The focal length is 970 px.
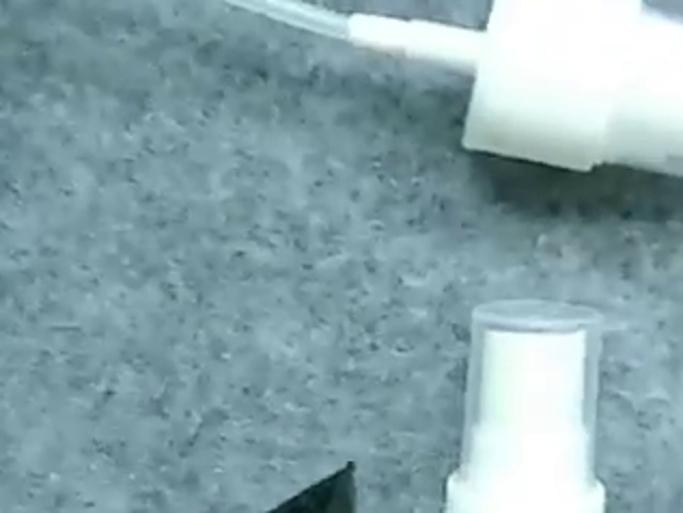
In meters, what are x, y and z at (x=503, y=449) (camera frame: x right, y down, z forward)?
(0.021, 0.025, 0.124)

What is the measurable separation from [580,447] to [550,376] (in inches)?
0.45

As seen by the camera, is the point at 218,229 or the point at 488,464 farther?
the point at 218,229

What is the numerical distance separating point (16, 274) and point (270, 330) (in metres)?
0.04

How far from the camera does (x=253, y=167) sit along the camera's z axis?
0.14m

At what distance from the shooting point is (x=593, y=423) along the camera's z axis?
0.439 ft

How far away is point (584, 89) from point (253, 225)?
55 millimetres

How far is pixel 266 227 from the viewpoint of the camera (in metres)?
0.14

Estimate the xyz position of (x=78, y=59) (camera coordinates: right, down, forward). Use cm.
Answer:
(-3.8, -2.8, 14.8)

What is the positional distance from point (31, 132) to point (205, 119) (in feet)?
0.09

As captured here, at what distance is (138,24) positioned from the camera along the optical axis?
14.4 cm

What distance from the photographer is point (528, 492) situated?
0.12 metres

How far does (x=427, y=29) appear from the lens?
119mm

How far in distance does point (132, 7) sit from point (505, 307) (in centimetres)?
6.7

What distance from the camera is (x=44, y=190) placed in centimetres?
15.3

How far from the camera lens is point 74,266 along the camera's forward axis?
0.15 m

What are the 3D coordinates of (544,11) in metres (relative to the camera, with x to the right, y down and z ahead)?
(0.023, -0.027, 0.110)

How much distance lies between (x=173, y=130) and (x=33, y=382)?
4.8cm

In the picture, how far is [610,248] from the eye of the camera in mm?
131

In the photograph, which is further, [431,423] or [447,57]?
[431,423]
